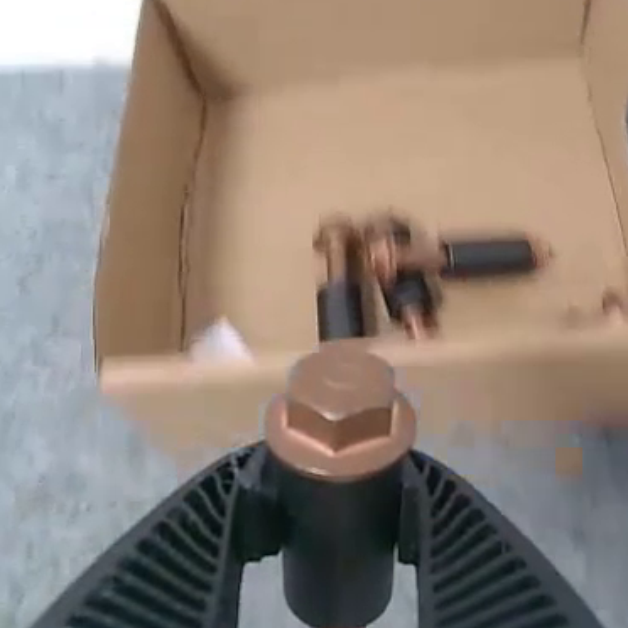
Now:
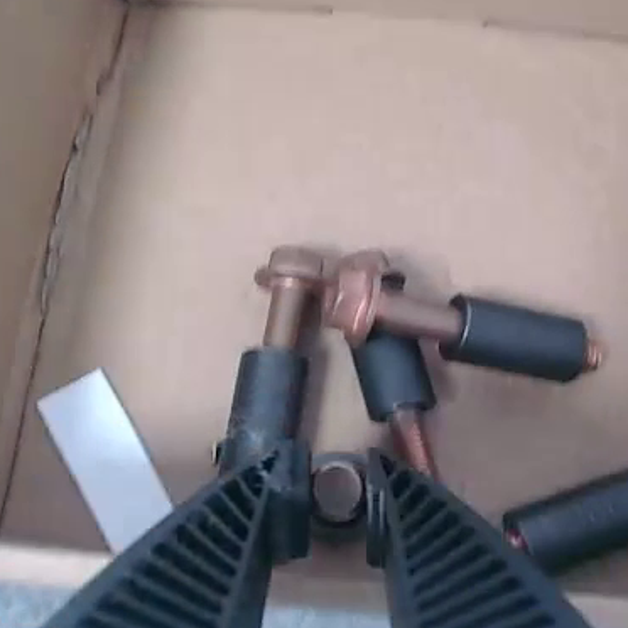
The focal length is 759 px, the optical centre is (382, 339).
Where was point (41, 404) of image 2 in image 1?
[190, 345]
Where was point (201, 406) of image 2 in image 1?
[292, 331]
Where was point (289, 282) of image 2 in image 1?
[335, 243]
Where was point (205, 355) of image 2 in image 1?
[289, 302]
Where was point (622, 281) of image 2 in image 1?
[557, 209]
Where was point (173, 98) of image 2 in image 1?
[242, 153]
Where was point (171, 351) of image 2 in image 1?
[267, 303]
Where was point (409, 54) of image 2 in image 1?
[391, 97]
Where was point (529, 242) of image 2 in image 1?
[490, 196]
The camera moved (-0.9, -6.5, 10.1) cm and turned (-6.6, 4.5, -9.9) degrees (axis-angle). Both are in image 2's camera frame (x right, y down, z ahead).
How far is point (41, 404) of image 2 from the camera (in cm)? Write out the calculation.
Match in image 1: (190, 345)
Lens distortion: small
Without the rotation = (190, 345) rotated by (6.6, -4.5, 9.9) degrees = (133, 217)
Parallax in y = 217 - 404 = -187 px
Pixels from centre = 217 - 339 = -122 px
Depth = (focal length * move down - pixels from centre * move ahead) / parallax = (759 * (-6.5) - (-122) * 10.1) / (-187) = (-4933.5 - (-1232.2)) / (-187) = -3701.3 / (-187) = 19.8 cm
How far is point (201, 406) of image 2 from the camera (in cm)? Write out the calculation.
Match in image 1: (292, 331)
Lens distortion: small
Without the rotation = (292, 331) rotated by (6.6, -4.5, 9.9) degrees = (240, 222)
Parallax in y = 222 - 406 = -184 px
Pixels from centre = 222 - 339 = -117 px
Depth = (focal length * move down - pixels from centre * move ahead) / parallax = (759 * (-6.5) - (-117) * 10.1) / (-184) = (-4933.5 - (-1181.7)) / (-184) = -3751.8 / (-184) = 20.4 cm
